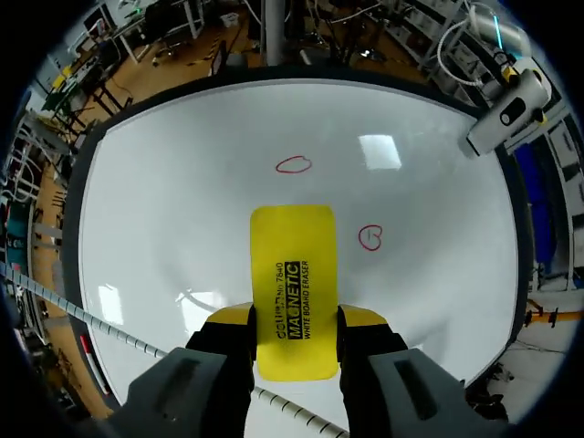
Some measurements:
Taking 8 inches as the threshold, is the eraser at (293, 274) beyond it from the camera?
No
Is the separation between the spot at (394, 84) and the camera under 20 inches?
Yes
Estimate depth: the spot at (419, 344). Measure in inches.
6.8 inches
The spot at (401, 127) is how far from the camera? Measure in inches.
9.0 inches
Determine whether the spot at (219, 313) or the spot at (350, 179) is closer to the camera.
The spot at (219, 313)
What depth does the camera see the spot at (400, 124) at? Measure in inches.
9.1 inches
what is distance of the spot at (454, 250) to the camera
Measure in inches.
7.9 inches
